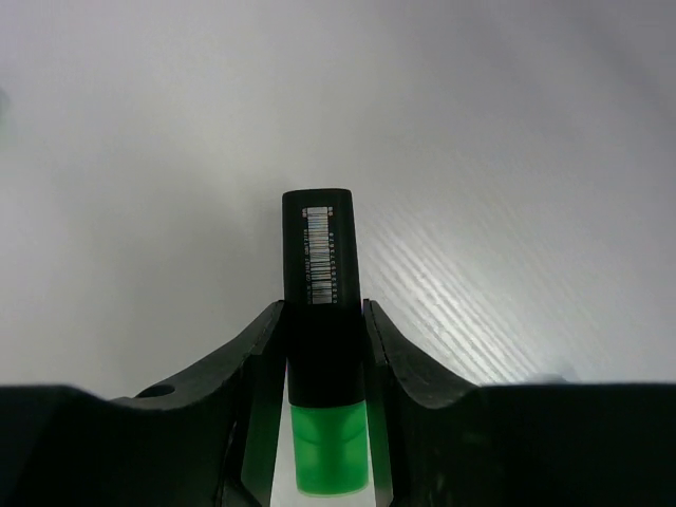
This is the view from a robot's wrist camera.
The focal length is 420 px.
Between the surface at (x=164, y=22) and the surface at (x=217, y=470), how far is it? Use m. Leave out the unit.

0.198

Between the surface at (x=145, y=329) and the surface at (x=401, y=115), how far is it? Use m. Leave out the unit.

0.152

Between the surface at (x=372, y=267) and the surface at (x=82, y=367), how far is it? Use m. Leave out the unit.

0.136

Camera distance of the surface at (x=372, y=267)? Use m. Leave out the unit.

0.191

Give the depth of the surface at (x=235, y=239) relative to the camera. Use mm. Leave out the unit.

188

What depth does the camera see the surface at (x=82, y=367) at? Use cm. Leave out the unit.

18.3

